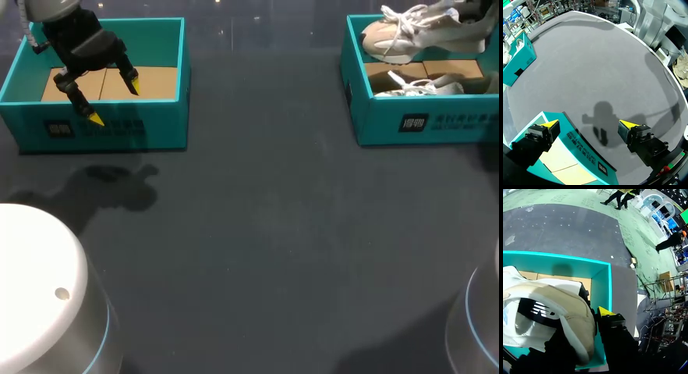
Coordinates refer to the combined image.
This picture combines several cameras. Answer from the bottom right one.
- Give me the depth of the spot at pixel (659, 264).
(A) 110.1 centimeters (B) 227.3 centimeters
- (B)
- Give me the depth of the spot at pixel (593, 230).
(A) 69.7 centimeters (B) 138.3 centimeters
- (B)
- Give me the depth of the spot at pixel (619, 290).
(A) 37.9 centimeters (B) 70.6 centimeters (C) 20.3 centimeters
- (A)
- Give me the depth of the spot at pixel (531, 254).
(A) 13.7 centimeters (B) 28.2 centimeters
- (A)
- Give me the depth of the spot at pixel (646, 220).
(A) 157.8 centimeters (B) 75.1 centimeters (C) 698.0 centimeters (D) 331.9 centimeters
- (D)
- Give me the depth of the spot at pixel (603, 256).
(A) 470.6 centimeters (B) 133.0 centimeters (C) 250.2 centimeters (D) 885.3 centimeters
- (B)
